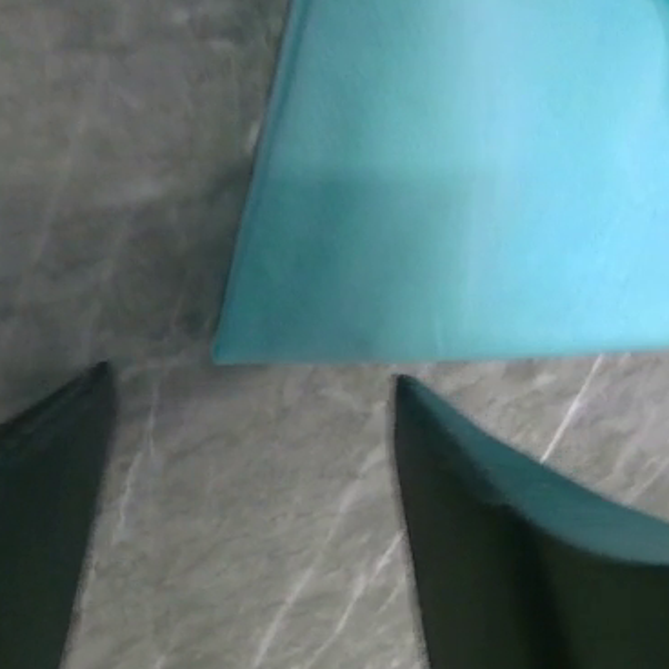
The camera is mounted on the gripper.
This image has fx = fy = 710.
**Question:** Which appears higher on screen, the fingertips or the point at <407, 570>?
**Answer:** the fingertips

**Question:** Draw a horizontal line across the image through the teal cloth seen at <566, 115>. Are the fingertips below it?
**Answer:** yes

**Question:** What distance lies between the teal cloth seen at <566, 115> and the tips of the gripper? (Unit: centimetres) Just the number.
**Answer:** 9.8

